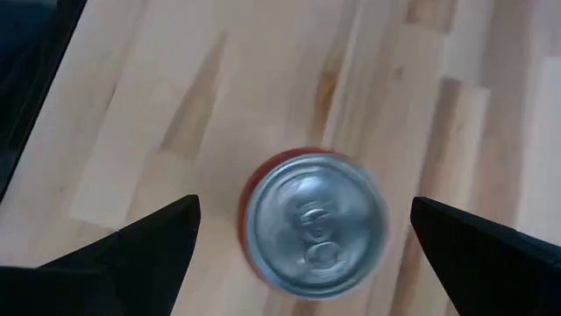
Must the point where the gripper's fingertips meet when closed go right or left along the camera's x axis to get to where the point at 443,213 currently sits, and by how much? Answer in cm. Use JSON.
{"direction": "right", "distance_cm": 3.9}

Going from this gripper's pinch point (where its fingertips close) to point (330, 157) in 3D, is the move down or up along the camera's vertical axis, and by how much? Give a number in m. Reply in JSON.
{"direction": "up", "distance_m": 0.019}

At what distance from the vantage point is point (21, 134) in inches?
8.95

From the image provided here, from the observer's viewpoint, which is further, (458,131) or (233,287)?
(458,131)

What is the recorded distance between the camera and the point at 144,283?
71mm

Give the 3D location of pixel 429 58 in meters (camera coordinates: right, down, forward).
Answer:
(0.128, -0.089, 0.252)

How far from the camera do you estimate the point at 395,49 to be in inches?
9.92

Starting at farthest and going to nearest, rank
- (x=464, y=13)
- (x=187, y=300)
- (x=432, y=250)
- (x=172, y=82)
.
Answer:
(x=464, y=13), (x=172, y=82), (x=187, y=300), (x=432, y=250)

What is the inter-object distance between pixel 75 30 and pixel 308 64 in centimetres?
20.2

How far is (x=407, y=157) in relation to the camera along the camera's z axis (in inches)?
9.43

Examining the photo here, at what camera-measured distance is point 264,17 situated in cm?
25.1

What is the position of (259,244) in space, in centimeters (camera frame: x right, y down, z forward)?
(-1.0, 3.3, 10.8)

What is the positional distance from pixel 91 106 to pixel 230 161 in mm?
125

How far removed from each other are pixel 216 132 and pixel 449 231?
0.619 feet

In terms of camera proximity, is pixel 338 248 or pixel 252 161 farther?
pixel 252 161

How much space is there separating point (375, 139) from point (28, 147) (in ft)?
0.934

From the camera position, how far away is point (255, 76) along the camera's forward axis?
9.57 inches

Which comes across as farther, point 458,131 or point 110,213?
point 458,131

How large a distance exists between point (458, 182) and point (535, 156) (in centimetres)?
7.5

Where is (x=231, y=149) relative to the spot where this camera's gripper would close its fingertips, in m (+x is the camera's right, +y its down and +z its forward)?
(-0.055, -0.026, 0.125)

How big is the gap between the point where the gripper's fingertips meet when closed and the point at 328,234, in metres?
0.012

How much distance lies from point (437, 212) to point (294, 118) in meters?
0.163

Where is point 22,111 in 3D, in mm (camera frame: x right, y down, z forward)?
(-216, -38, 230)

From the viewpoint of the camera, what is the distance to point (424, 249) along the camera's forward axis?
0.099 metres

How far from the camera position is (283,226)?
10.9cm

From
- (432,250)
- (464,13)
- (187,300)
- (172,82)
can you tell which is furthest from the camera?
(464,13)

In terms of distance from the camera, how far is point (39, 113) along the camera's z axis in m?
0.231
